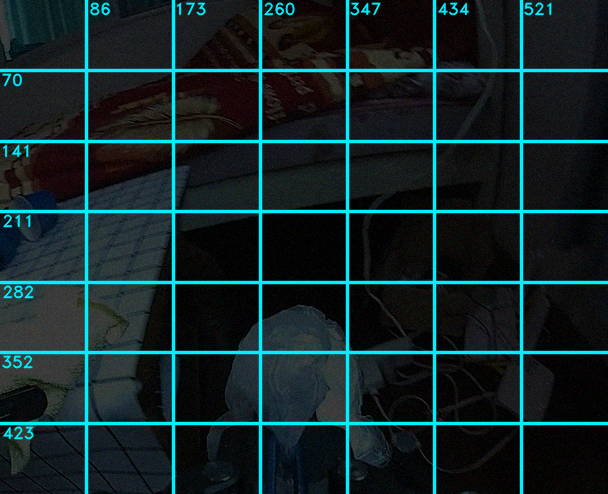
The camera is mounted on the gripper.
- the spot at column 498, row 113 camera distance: 32 inches.
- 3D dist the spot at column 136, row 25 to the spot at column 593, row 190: 86 inches.
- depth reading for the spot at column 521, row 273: 34 inches.
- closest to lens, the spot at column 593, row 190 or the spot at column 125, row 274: The spot at column 125, row 274.
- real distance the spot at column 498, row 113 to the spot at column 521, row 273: 16 inches.
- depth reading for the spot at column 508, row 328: 30 inches.
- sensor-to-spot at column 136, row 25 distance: 69 inches.
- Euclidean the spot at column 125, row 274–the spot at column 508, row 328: 31 inches.
